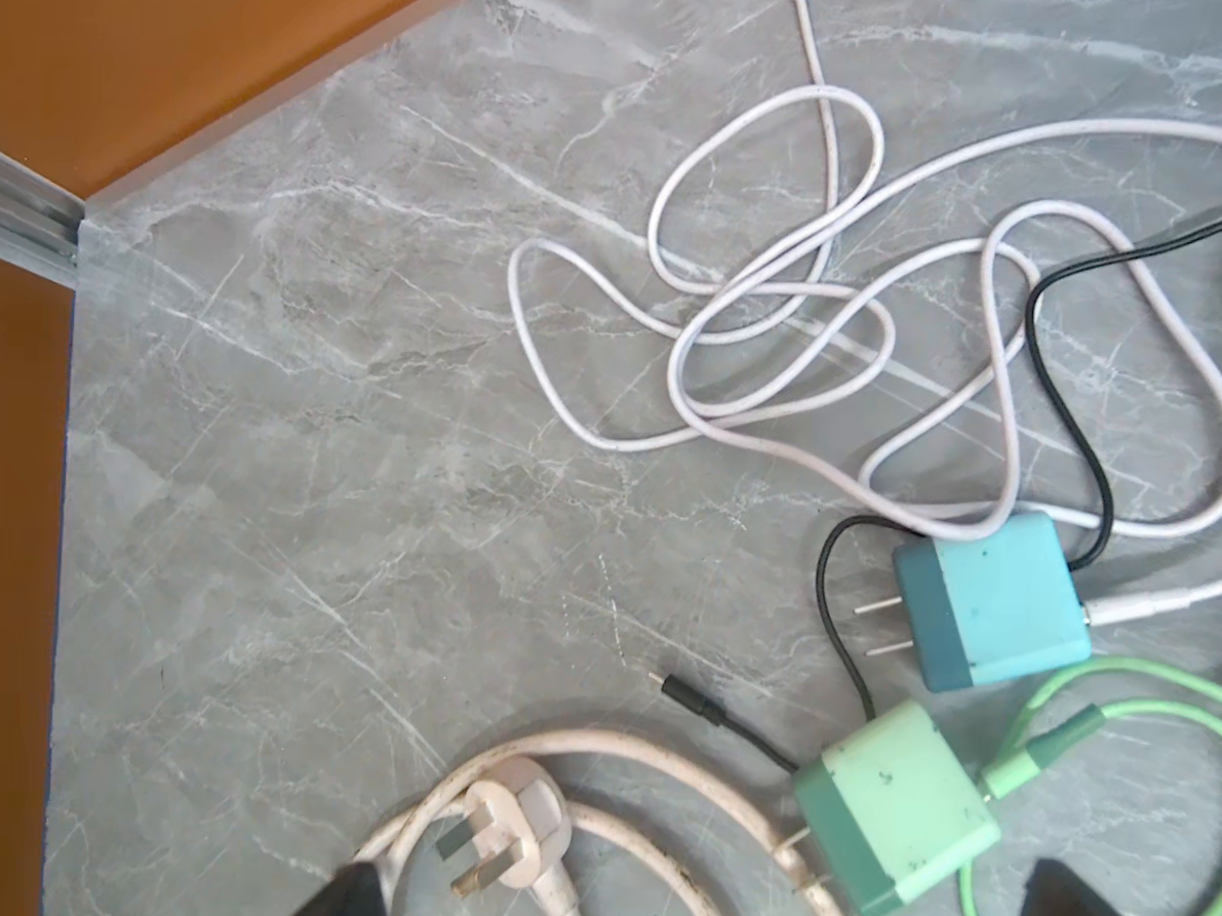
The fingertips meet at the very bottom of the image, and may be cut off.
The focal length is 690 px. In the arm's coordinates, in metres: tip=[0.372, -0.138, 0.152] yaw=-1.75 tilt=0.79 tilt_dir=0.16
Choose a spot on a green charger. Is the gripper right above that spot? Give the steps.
Green charger: at (896, 809)
Spot straight below the gripper: (822, 803)
Offset right in the image ≈ 0.021 m
Offset up in the image ≈ -0.001 m
Image right, in the arm's axes = (cos(yaw), sin(yaw)) = (cos(-1.75), sin(-1.75)) = (-0.178, -0.984)
Image up, in the arm's axes = (-sin(yaw), cos(yaw)) = (0.984, -0.178)
Move = offset right * image right + offset up * image up = 0.021 * (-0.178, -0.984) + (-0.001) * (0.984, -0.178) = (-0.005, -0.020) m
Target = tip + move = (0.372, -0.138) + (-0.005, -0.020) = (0.367, -0.158) m
Length of the move = sqrt((-0.005)^2 + (-0.020)^2) = 0.021 m
Lined up (within 0.02 m)? 0.021 >= 0.02, so no
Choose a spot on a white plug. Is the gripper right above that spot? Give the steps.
White plug: at (507, 832)
Spot straight below the gripper: (822, 803)
Offset right in the image ≈ -0.105 m
Offset up in the image ≈ -0.012 m
Image right, in the arm's axes = (cos(yaw), sin(yaw)) = (cos(-1.75), sin(-1.75)) = (-0.178, -0.984)
Image up, in the arm's axes = (-sin(yaw), cos(yaw)) = (0.984, -0.178)
Move = offset right * image right + offset up * image up = -0.105 * (-0.178, -0.984) + (-0.012) * (0.984, -0.178) = (0.007, 0.105) m
Target = tip + move = (0.372, -0.138) + (0.007, 0.105) = (0.379, -0.033) m
Length of the move = sqrt(0.007^2 + 0.105^2) = 0.105 m
Lined up (within 0.02 m)? 0.105 >= 0.02, so no
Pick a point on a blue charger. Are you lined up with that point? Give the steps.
Blue charger: at (992, 604)
Spot straight below the gripper: (822, 803)
Offset right in the image ≈ 0.050 m
Offset up in the image ≈ 0.050 m
Image right, in the arm's axes = (cos(yaw), sin(yaw)) = (cos(-1.75), sin(-1.75)) = (-0.178, -0.984)
Image up, in the arm's axes = (-sin(yaw), cos(yaw)) = (0.984, -0.178)
Move = offset right * image right + offset up * image up = 0.050 * (-0.178, -0.984) + 0.050 * (0.984, -0.178) = (0.040, -0.058) m
Target = tip + move = (0.372, -0.138) + (0.040, -0.058) = (0.412, -0.196) m
Length of the move = sqrt(0.040^2 + (-0.058)^2) = 0.070 m
Lined up (within 0.02 m)? 0.070 >= 0.02, so no
